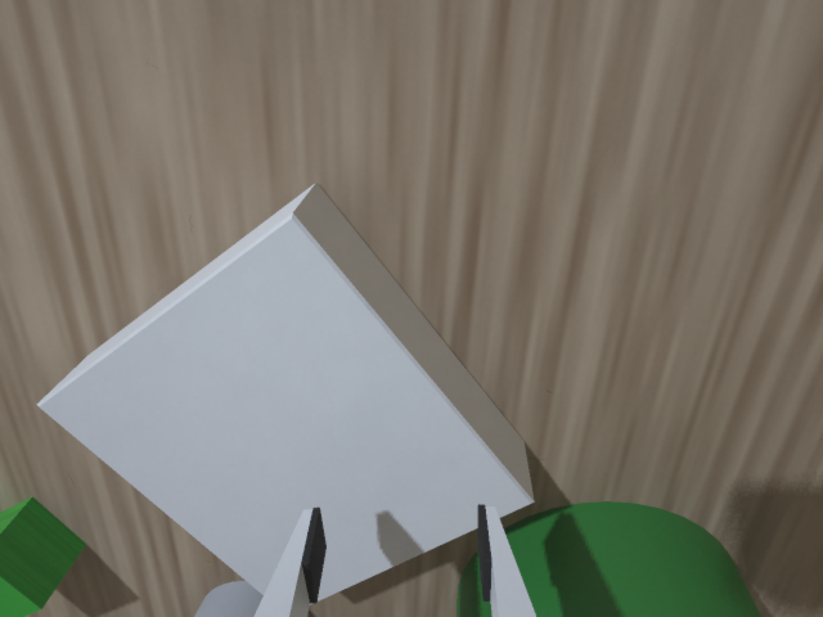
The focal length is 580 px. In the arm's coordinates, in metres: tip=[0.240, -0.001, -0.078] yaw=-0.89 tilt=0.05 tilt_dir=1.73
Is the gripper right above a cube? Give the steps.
Cube: pixel (32, 557)
Going straight down, the gripper lands at: (405, 469)
Offset right in the image ≈ -0.137 m
Offset up in the image ≈ -0.053 m
Image right, in the arm's axes = (cos(yaw), sin(yaw)) = (cos(-0.89), sin(-0.89)) = (0.629, -0.777)
Image up, in the arm's axes = (-sin(yaw), cos(yaw)) = (0.777, 0.629)
Move = offset right · image right + offset up · image up = -0.137 · (0.629, -0.777) + (-0.053) · (0.777, 0.629) = (-0.127, 0.073) m
Target = tip + move = (0.240, -0.001) + (-0.127, 0.073) = (0.113, 0.072) m
Length of the move = √((-0.127)² + 0.073²) = 0.146 m
Lined up (within 0.02 m)? 0.146 ≥ 0.02, so no
